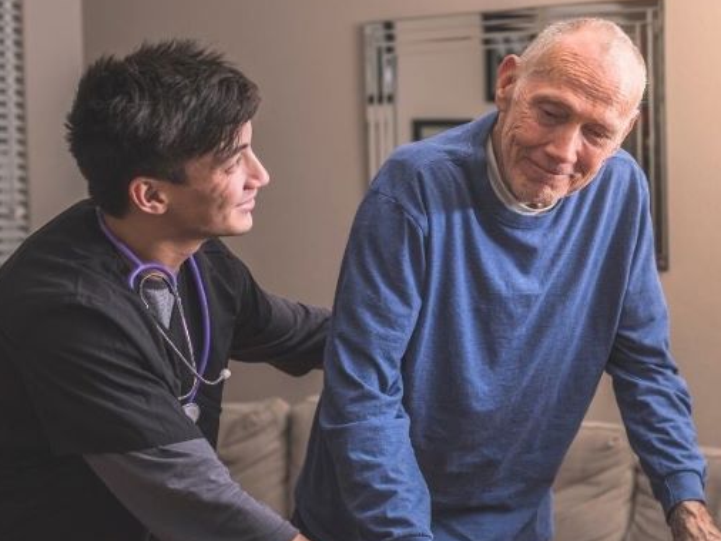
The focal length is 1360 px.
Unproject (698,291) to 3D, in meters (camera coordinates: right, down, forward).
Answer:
(0.92, 0.06, 3.67)

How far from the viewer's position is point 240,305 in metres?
2.07

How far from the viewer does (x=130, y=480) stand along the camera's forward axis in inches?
66.3

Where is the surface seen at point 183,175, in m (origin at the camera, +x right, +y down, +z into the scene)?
(-0.23, -0.12, 1.79)

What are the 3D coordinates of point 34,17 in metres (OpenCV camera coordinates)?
(-1.19, -0.93, 5.01)

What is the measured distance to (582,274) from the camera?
182 centimetres

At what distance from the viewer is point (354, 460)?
1633 mm

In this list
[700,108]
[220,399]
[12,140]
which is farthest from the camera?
[12,140]

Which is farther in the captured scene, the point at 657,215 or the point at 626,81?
the point at 657,215

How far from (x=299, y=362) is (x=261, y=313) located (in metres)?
0.14

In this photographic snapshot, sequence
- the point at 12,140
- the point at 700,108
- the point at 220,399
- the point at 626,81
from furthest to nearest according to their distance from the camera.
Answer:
1. the point at 12,140
2. the point at 700,108
3. the point at 220,399
4. the point at 626,81

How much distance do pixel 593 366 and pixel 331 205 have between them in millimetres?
2640

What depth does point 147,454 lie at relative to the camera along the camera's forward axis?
5.50 feet

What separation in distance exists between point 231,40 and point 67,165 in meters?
0.91

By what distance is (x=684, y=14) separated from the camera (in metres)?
3.62

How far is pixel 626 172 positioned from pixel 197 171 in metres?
0.59

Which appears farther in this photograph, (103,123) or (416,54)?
(416,54)

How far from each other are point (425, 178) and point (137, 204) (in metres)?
0.38

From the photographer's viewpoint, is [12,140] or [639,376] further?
[12,140]

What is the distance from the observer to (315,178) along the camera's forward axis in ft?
14.7

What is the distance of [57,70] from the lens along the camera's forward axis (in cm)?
508

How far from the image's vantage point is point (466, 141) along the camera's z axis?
181 cm

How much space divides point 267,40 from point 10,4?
42.1 inches
